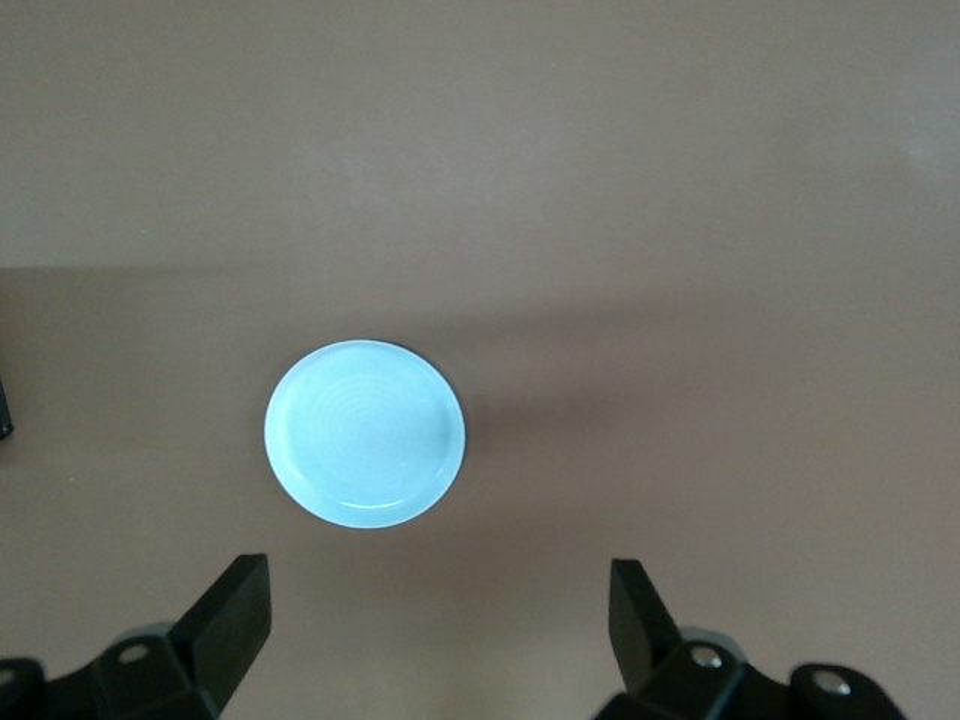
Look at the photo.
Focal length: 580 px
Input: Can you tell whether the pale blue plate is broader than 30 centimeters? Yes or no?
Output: no
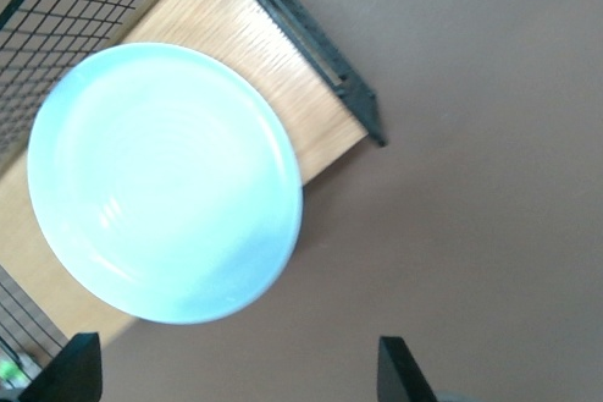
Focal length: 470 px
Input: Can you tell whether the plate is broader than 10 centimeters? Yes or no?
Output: yes
